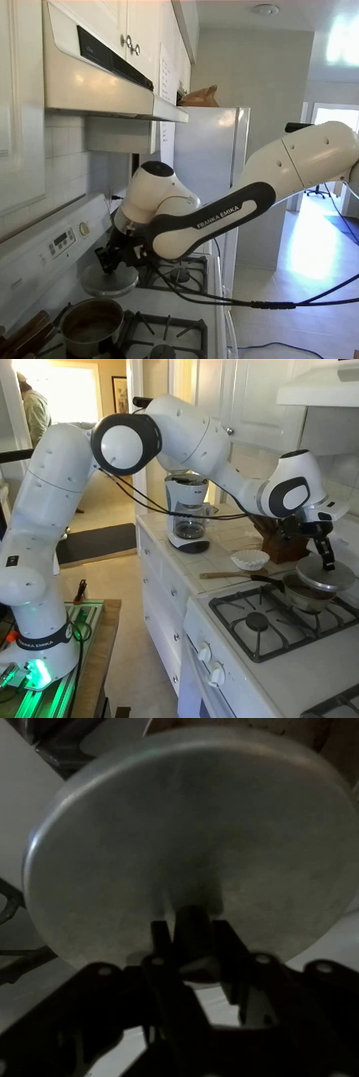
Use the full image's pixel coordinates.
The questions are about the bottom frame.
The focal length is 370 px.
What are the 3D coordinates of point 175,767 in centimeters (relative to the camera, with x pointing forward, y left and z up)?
(12.6, 0.2, 4.4)

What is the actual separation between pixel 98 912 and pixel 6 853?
0.239 meters

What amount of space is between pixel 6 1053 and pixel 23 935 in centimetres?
42.0

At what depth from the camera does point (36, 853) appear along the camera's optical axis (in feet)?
0.474

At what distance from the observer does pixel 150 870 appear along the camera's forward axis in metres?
0.156

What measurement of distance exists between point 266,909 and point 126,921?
67 millimetres

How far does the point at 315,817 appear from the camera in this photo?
0.146 meters

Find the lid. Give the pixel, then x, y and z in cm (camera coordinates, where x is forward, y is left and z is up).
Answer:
(194, 835), at (14.5, -0.5, 2.4)

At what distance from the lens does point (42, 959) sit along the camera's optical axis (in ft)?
1.624

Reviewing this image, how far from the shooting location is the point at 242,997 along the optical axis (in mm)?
135

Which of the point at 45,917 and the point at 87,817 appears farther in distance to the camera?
the point at 45,917

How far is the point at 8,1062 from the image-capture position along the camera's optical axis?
77 mm

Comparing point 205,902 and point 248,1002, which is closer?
point 248,1002

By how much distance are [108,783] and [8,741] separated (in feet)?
0.673

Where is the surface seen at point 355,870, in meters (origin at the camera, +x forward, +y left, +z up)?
(0.166, -0.073, 0.011)

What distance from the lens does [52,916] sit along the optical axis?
172mm

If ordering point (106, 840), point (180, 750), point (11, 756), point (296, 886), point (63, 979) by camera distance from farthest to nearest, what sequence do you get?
point (63, 979) > point (11, 756) > point (296, 886) > point (106, 840) > point (180, 750)

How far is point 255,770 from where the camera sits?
130 mm
